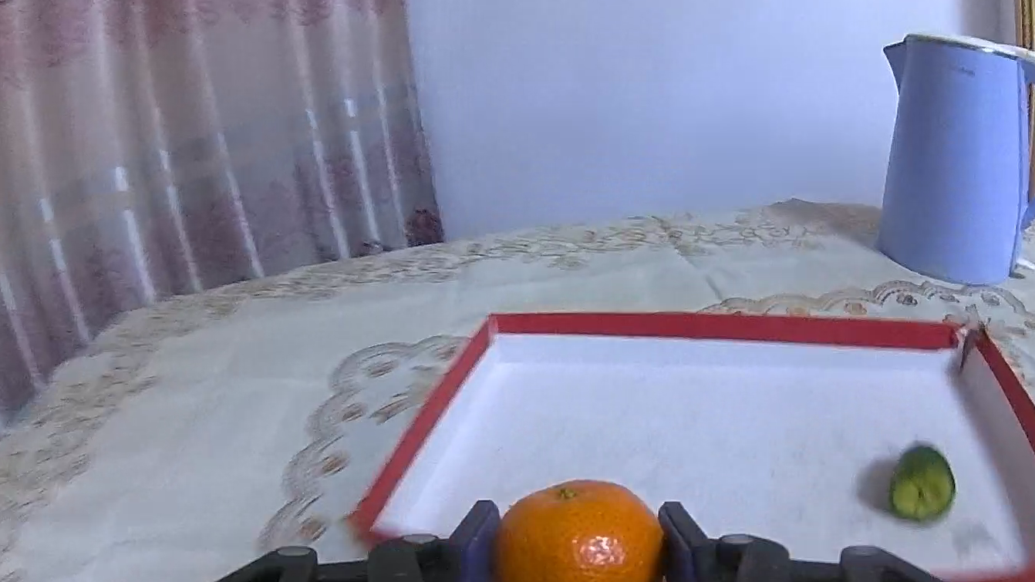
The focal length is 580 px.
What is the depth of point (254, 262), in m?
0.83
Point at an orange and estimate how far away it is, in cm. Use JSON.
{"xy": [578, 547], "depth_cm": 12.0}
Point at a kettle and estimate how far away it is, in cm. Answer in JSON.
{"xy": [959, 206], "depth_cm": 42.5}
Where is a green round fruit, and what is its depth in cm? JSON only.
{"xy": [925, 489], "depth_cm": 22.1}
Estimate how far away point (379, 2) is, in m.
1.00
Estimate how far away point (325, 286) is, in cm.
52.9
